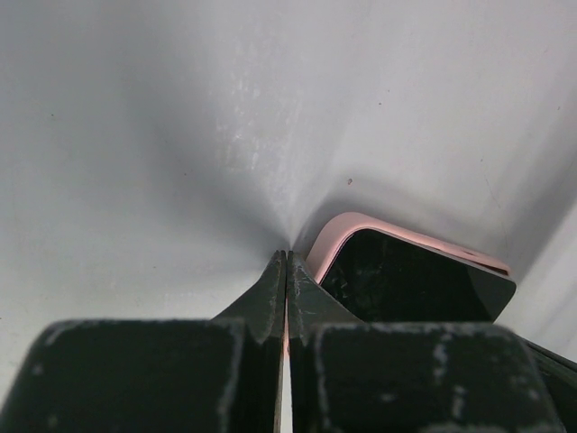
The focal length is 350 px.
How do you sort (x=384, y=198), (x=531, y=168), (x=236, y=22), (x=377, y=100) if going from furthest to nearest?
(x=531, y=168) → (x=384, y=198) → (x=377, y=100) → (x=236, y=22)

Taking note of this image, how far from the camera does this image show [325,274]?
14.3 centimetres

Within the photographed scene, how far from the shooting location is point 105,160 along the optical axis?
105 millimetres

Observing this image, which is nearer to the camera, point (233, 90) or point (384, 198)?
point (233, 90)

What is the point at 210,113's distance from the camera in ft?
0.363

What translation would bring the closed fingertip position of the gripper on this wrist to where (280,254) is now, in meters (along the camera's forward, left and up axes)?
(-0.011, 0.002, 0.002)

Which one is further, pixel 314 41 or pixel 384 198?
pixel 384 198

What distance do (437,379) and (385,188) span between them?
13.1cm

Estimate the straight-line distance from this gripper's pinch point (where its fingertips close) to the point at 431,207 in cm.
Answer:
7.8

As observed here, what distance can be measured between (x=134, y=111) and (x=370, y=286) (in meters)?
0.116

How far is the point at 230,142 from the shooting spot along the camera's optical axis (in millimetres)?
117

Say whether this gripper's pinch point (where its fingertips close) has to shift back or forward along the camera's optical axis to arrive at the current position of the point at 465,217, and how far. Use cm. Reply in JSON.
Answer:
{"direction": "forward", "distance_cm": 3.7}

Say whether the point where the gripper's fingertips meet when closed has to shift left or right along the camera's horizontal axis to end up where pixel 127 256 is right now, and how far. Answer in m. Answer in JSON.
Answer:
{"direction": "left", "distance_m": 0.056}

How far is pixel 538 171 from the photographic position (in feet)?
0.635

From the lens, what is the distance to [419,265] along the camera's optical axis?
16.2cm

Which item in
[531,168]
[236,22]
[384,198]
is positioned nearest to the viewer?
[236,22]

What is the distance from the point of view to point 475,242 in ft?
0.659

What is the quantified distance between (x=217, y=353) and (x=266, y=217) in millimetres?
107

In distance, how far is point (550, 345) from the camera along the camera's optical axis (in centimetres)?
33.4

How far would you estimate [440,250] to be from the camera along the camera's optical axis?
172 mm

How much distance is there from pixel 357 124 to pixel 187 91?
6.3 centimetres

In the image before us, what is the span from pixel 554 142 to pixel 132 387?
0.228m

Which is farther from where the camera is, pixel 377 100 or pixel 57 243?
pixel 377 100

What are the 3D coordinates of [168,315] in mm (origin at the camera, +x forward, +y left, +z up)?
(140, 50, -41)

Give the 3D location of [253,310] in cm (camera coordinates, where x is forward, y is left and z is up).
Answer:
(8.3, 0.9, -2.3)

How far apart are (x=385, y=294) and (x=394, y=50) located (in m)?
0.103

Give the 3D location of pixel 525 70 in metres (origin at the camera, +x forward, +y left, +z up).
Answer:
(0.154, -0.105, 0.063)
